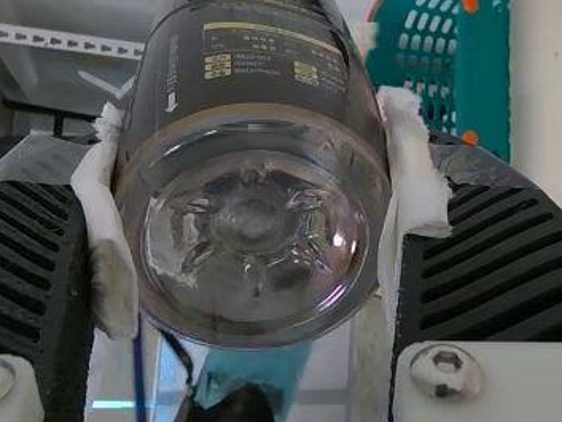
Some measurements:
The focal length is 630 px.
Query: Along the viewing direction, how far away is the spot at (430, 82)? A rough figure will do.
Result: Along the camera's viewing axis, the spot at (430, 82) is 87 centimeters out.
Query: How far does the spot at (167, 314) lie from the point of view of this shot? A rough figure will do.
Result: The range from the camera to the spot at (167, 314) is 12 centimeters.
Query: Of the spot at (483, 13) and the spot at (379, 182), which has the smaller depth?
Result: Between the spot at (379, 182) and the spot at (483, 13), the nearer to the camera turns out to be the spot at (379, 182).
